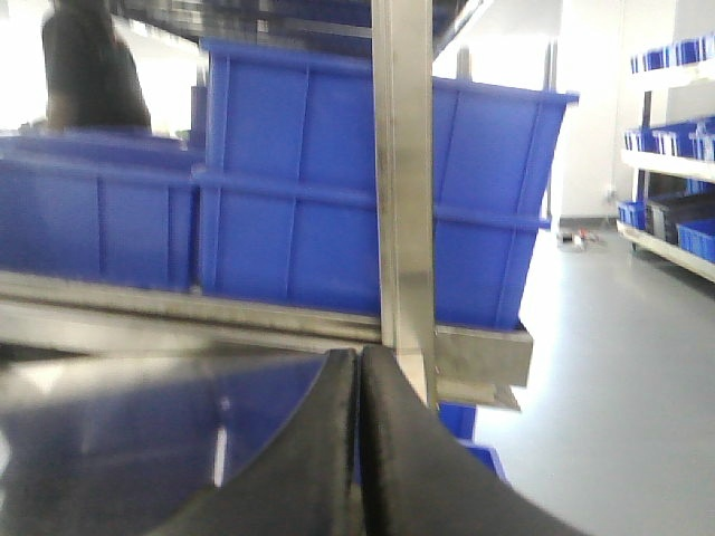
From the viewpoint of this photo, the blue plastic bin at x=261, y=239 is 738 mm away.
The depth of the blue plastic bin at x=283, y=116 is 698 mm.
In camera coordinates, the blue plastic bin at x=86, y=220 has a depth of 787 mm.
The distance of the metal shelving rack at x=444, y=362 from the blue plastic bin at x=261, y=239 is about 288 mm.
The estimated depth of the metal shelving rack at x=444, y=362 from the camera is 710 mm.
